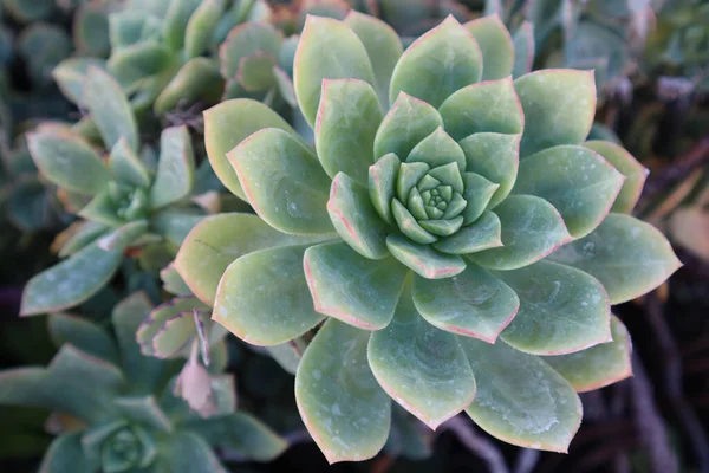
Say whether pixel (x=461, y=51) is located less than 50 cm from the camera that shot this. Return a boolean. true
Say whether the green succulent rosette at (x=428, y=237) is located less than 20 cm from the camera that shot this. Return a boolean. false
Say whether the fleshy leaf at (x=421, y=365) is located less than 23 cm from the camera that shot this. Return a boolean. false
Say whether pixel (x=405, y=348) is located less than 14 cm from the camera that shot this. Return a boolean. false
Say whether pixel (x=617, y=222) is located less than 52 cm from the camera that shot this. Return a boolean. true
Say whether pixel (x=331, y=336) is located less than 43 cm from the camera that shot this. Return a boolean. true
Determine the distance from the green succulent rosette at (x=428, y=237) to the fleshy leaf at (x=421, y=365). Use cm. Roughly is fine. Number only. 4
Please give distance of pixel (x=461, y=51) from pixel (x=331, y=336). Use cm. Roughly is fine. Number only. 11
